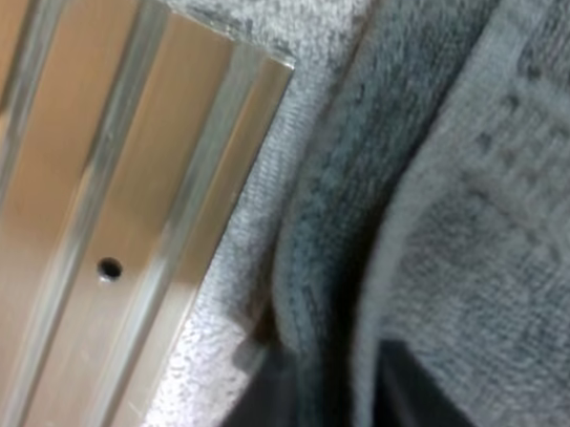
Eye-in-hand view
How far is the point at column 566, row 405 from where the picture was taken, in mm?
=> 124 mm
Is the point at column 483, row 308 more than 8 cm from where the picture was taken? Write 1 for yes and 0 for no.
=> 1
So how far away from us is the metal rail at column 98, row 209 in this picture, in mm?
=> 121 mm
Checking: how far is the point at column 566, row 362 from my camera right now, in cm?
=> 12.1 cm
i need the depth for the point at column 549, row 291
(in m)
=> 0.118 m
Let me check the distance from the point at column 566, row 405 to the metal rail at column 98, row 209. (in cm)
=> 9.8 cm
